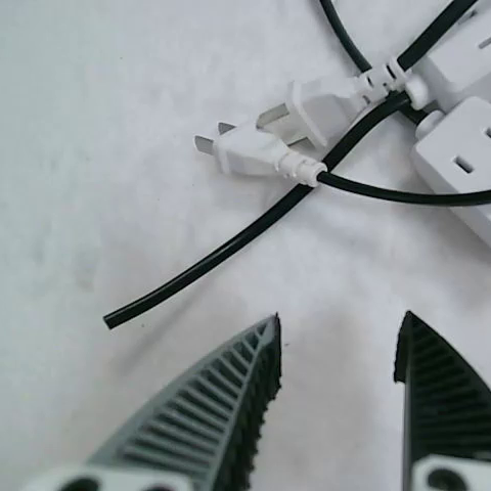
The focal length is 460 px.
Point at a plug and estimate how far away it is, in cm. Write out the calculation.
Pixel: (247, 150)
Edge pixels: (257, 175), (263, 131)
Span in the image = √((263 - 257)² + (175 - 131)²) = 44 px
Actual span ≈ 1.4 cm
Distance from the camera = focal length × actual span / span in the image = 460 × 1.4 / 44 = 14.6 cm
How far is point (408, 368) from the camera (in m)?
0.107
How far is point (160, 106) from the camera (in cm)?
17.7
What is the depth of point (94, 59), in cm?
18.8
